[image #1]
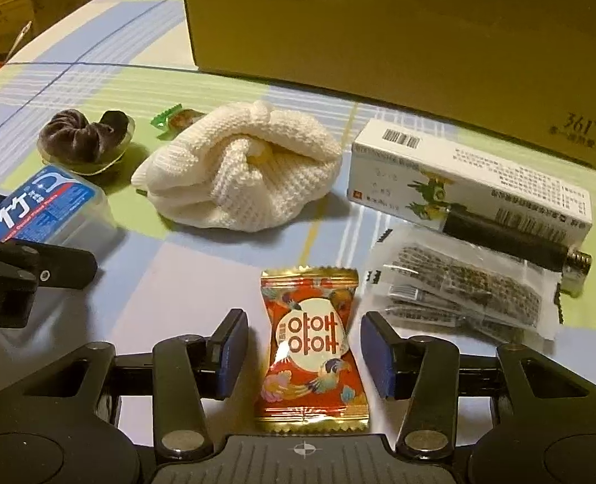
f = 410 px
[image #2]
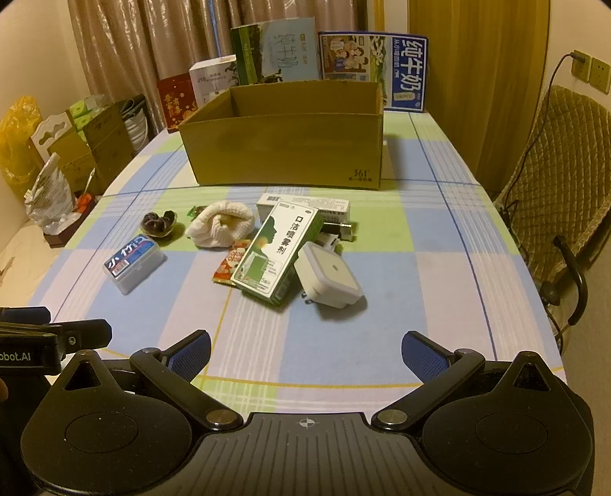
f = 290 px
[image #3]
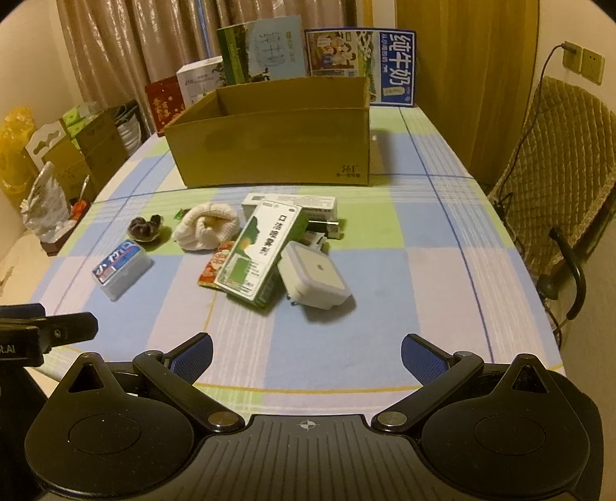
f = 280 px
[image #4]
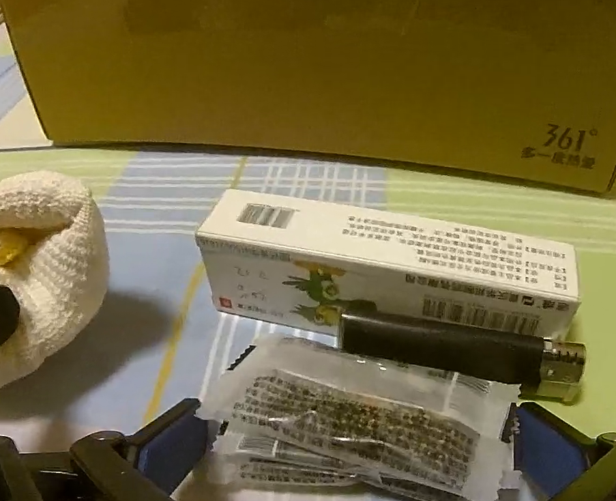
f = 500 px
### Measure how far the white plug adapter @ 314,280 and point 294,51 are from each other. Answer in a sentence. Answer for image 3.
Measured in 3D, the distance from the white plug adapter @ 314,280 to point 294,51 is 60.8 centimetres.

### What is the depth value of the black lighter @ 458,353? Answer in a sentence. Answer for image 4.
The estimated depth of the black lighter @ 458,353 from the camera is 15.1 centimetres.

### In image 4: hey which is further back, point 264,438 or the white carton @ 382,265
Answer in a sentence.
Given point 264,438 and the white carton @ 382,265, the farther one from the lens is the white carton @ 382,265.

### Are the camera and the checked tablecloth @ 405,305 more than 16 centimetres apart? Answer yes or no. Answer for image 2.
yes

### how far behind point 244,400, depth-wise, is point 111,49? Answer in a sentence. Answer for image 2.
Behind point 244,400, at a greater camera distance, sits point 111,49, by 99.7 centimetres.

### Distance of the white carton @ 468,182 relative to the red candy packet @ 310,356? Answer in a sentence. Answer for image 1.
Measured in 3D, the distance from the red candy packet @ 310,356 to the white carton @ 468,182 is 11.1 centimetres.

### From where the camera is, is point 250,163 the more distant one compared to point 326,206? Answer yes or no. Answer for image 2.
yes

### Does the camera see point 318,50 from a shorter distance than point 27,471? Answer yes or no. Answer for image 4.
no

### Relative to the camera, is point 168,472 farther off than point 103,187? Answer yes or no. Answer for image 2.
no

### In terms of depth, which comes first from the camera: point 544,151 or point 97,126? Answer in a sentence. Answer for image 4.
When point 544,151 and point 97,126 are compared by distance to the camera, the closer is point 544,151.

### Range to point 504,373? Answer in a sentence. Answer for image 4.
The camera depth at point 504,373 is 14.8 centimetres.

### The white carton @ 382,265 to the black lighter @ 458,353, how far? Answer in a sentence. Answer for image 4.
The Euclidean distance from the white carton @ 382,265 to the black lighter @ 458,353 measures 3.6 centimetres.

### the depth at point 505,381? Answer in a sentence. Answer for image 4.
In camera coordinates, point 505,381 has a depth of 14.8 centimetres.

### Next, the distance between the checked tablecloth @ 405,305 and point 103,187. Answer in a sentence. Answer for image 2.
Measured in 3D, the distance from the checked tablecloth @ 405,305 to point 103,187 is 139.0 centimetres.

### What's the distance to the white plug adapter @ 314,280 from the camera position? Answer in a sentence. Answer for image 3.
The image puts the white plug adapter @ 314,280 at a depth of 25.7 centimetres.

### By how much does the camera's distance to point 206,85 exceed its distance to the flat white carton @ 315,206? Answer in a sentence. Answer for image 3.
The depth gap between the flat white carton @ 315,206 and the farther point 206,85 is 25.9 centimetres.

